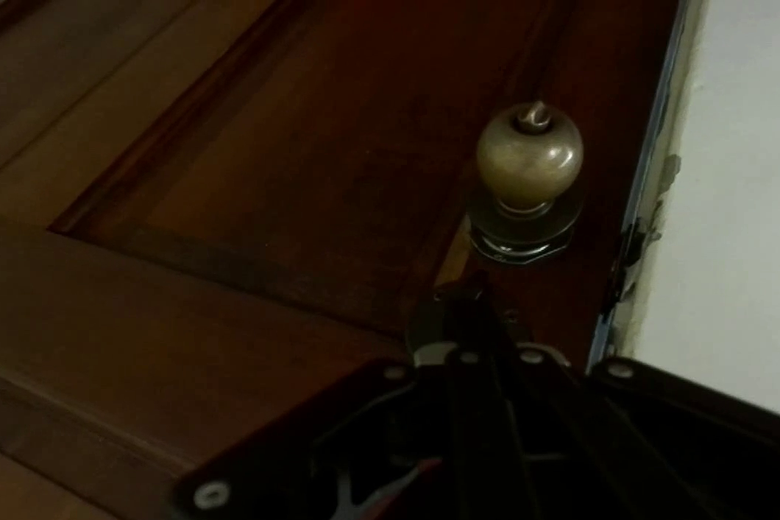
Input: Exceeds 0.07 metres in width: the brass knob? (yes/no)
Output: no
